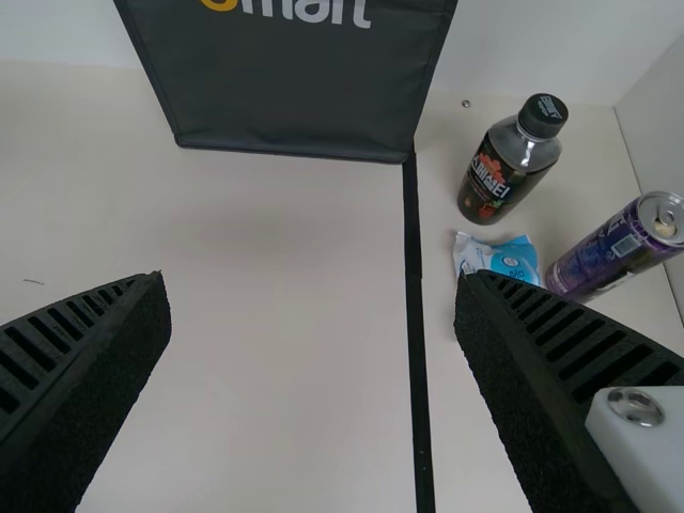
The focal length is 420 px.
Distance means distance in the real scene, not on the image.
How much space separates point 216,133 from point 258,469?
0.37 metres

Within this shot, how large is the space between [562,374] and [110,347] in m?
0.09

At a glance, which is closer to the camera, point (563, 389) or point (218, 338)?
point (563, 389)

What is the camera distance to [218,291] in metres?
0.45

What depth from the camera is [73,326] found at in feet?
0.28

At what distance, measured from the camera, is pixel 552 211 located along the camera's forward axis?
0.53 metres

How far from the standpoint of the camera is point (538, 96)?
1.262 feet

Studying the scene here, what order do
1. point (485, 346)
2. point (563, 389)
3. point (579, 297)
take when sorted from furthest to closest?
point (579, 297), point (485, 346), point (563, 389)

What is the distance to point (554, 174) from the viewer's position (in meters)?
0.55

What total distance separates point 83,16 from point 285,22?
0.31 metres

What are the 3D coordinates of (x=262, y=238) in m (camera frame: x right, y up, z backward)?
(-0.091, 0.019, -0.476)

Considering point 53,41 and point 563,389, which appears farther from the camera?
point 53,41

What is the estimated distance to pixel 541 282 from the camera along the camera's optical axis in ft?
1.59

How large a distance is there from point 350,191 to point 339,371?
0.702ft

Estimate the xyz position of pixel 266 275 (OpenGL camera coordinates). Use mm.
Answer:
(-83, -21, -458)

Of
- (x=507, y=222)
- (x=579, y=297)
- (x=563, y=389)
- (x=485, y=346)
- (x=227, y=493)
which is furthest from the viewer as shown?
(x=507, y=222)

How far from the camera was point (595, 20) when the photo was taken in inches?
19.56

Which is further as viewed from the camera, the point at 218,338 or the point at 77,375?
the point at 218,338

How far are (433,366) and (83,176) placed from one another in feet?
1.49

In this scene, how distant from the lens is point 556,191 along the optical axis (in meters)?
0.54

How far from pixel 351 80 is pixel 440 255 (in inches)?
8.50

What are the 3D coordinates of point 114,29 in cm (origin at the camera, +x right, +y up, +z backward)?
(-28.5, 28.3, -51.8)

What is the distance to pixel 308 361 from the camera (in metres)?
0.42
